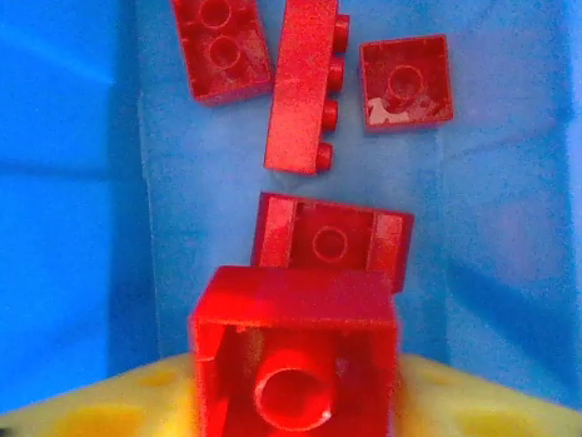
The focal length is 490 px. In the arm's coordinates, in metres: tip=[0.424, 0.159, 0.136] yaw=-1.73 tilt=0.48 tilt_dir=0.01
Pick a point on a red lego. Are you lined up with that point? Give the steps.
Red lego: at (296, 391)
Going straight down, the gripper lands at: (300, 378)
Offset right in the image ≈ 0.000 m
Offset up in the image ≈ 0.002 m
Image right, in the arm's axes = (cos(yaw), sin(yaw)) = (cos(-1.73), sin(-1.73)) = (-0.159, -0.987)
Image up, in the arm's axes = (-sin(yaw), cos(yaw)) = (0.987, -0.159)
Move = offset right · image right + offset up · image up = 0.000 · (-0.159, -0.987) + 0.002 · (0.987, -0.159) = (0.002, 0.000) m
New position = tip + move = (0.424, 0.159) + (0.002, 0.000) = (0.426, 0.159) m
Length of the move = √(0.002² + 0.000²) = 0.002 m
Lined up (within 0.02 m)? 0.002 < 0.02, so yes
